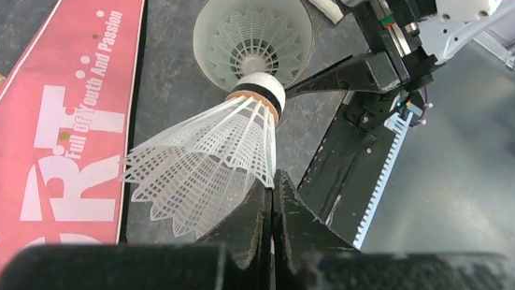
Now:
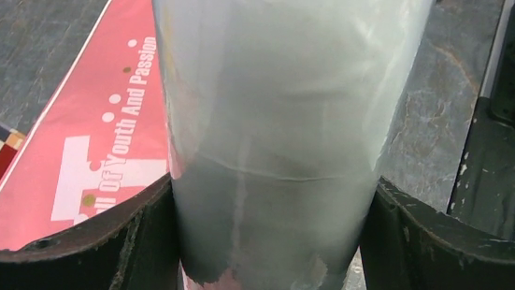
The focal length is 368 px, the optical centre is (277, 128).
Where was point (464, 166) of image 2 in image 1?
[322, 147]
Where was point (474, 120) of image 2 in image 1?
[335, 118]
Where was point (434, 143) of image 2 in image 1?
[307, 129]
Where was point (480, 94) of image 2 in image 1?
[343, 101]
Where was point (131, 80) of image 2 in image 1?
[99, 46]
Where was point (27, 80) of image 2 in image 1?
out of view
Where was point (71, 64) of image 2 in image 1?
[39, 16]
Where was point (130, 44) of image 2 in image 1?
[98, 14]
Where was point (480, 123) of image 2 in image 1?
[338, 121]
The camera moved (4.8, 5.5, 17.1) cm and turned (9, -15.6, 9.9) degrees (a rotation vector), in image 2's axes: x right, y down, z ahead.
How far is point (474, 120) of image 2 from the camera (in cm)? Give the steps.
Match in image 1: (335, 118)
Lens distortion: small
Corrected for the turn = (335, 118) rotated by (-9, 15.6, -9.9) degrees = (448, 158)
Shift in y = 158 - 120 = 38 px
Pixels from centre = 158 - 128 = 30 px
Depth = (focal length · move down - pixels from centre · move ahead) / shift = (368 · 5.5 - 30 · 17.1) / 38 = (2024 - 513) / 38 = 1511 / 38 = 39.8 cm
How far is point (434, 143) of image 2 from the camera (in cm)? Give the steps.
Match in image 1: (307, 129)
Lens distortion: small
Corrected for the turn = (307, 129) rotated by (-9, 15.6, -9.9) degrees = (419, 175)
Shift in y = 175 - 143 = 32 px
Pixels from centre = 175 - 128 = 47 px
Depth = (focal length · move down - pixels from centre · move ahead) / shift = (368 · 5.5 - 47 · 17.1) / 32 = (2024 - 803.7) / 32 = 1220.3 / 32 = 38.1 cm
